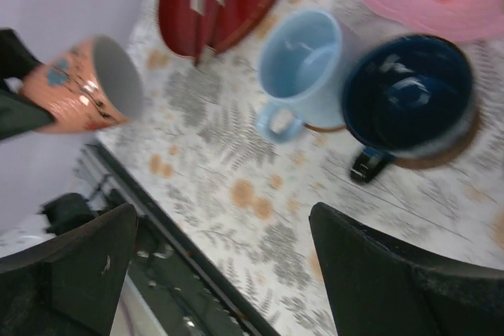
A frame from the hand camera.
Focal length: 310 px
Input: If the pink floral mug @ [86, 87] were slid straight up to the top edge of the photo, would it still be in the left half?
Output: Yes.
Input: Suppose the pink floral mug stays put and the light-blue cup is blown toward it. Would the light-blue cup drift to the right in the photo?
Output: No.
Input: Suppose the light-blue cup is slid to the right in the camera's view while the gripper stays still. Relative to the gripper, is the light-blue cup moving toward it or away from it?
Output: Away from it.
